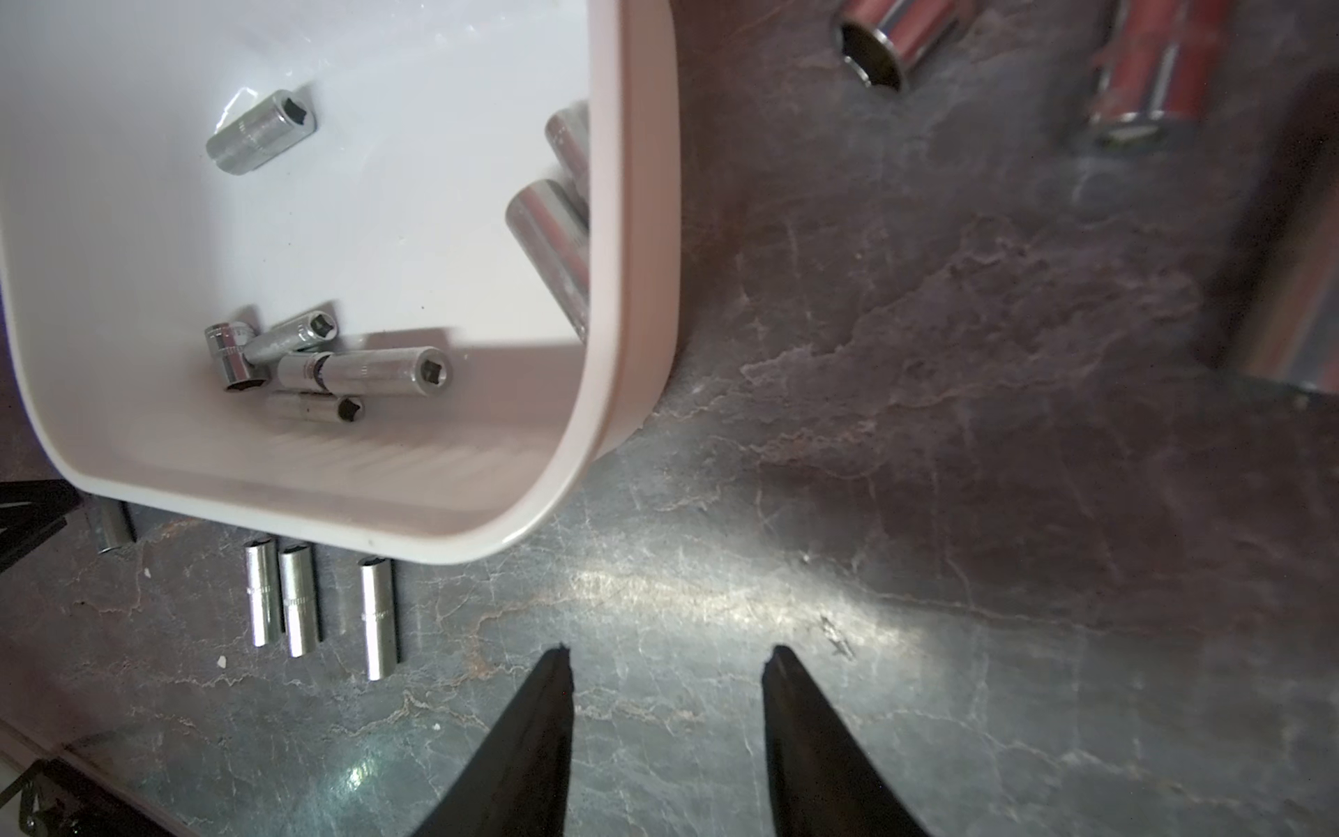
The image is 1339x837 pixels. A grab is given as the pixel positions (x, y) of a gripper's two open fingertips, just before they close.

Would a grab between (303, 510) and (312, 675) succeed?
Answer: Yes

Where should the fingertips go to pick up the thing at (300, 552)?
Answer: [[296, 495], [317, 689]]

